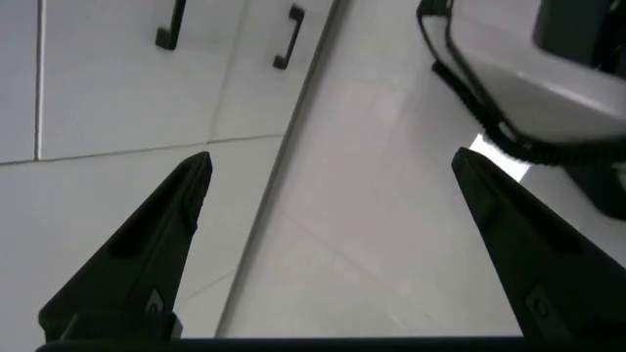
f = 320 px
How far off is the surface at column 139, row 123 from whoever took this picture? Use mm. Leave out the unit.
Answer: 368
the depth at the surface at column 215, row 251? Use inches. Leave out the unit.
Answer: 24.8
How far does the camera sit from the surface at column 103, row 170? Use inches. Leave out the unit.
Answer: 14.4
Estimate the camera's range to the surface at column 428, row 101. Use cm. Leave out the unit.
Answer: 61.2
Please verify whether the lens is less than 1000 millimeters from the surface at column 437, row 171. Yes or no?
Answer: Yes.
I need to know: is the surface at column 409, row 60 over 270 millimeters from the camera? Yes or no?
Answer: Yes.
